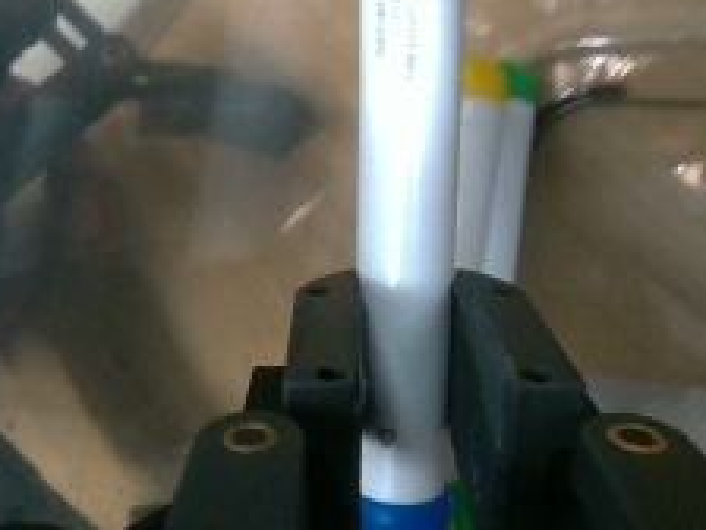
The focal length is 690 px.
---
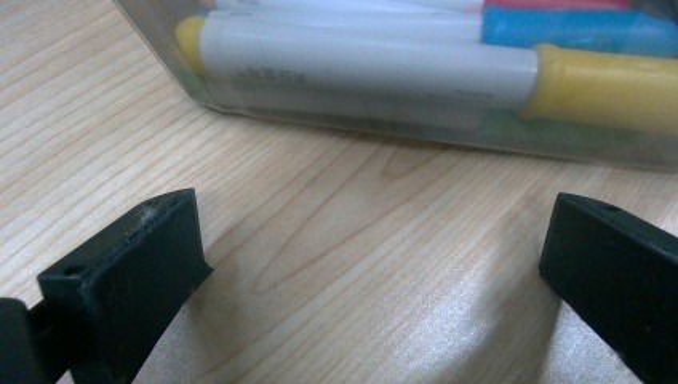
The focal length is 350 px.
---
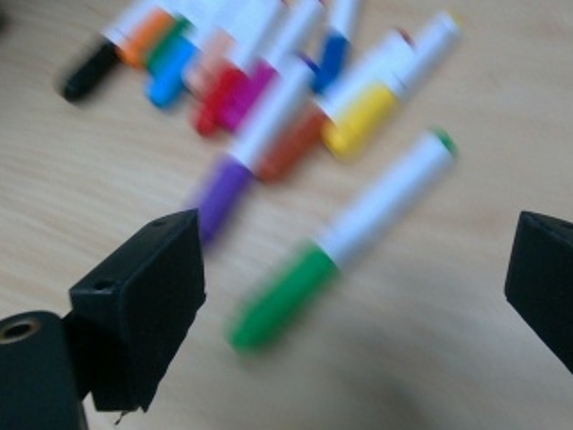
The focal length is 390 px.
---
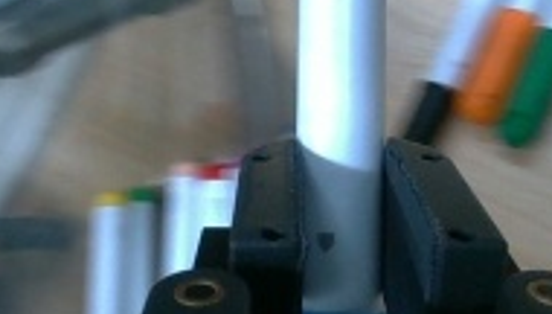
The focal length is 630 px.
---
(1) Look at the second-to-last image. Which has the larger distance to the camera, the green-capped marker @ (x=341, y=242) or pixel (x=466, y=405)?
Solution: The green-capped marker @ (x=341, y=242) is deeper.
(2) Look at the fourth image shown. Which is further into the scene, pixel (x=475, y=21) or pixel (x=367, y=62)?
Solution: The more distant is pixel (x=475, y=21).
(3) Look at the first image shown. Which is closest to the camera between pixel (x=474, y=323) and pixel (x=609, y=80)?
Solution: Pixel (x=474, y=323), it seems.
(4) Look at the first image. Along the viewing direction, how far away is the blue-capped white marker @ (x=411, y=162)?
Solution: Estimated at 9.7 centimetres.
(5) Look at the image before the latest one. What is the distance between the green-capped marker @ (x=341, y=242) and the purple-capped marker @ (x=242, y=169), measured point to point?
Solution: About 5.9 centimetres apart.
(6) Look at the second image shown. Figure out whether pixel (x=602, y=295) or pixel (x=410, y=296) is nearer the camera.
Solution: It looks like pixel (x=602, y=295) is nearer.
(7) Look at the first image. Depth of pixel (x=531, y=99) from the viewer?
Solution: Depth: 14.9 centimetres.
